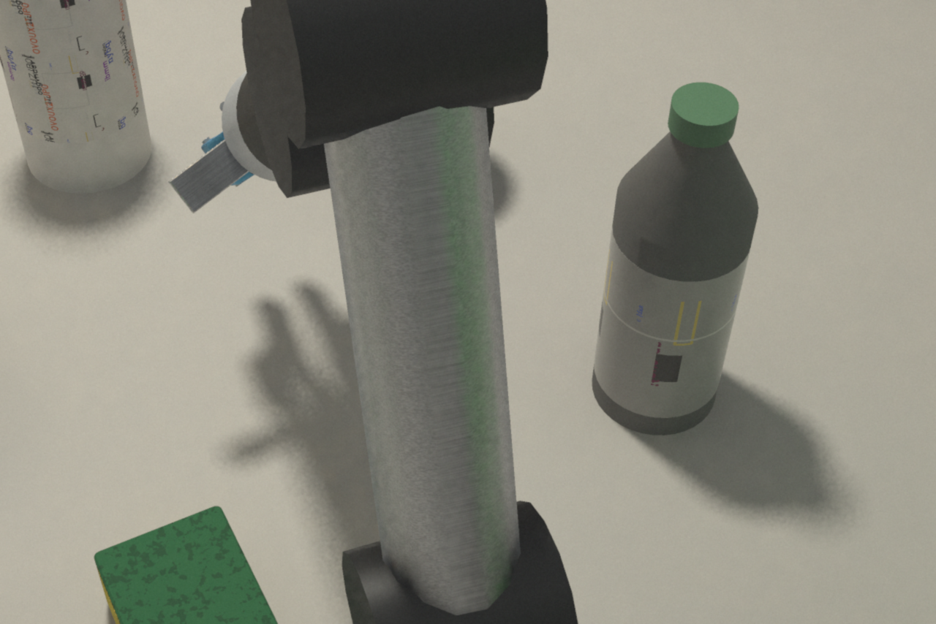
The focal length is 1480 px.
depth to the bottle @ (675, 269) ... 0.69 m.
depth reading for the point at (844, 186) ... 0.91 m.
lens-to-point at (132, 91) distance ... 0.87 m.
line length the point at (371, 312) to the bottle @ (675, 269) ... 0.25 m.
